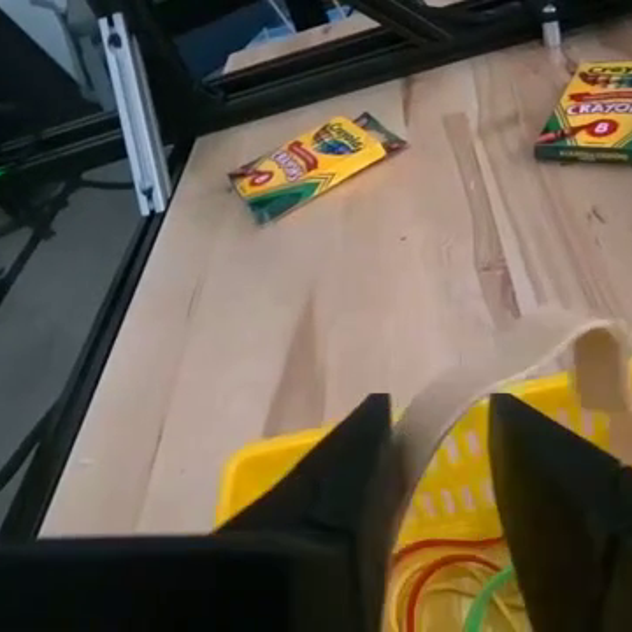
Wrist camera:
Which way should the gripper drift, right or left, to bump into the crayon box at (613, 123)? Right
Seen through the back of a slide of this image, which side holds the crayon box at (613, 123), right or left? Left
